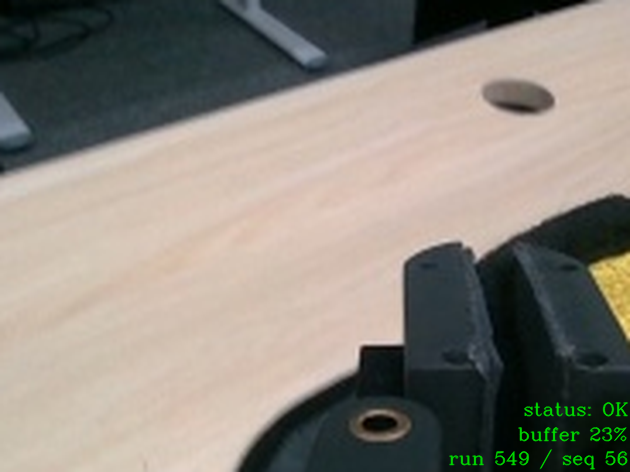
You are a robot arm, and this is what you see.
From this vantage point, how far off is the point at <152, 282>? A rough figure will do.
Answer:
14 inches
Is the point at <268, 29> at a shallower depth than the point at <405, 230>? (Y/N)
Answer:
N
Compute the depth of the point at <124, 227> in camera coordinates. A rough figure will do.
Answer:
15 inches
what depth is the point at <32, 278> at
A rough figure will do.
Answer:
14 inches
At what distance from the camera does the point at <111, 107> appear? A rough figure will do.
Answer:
75 inches
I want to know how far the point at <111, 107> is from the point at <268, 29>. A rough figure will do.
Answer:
22 inches
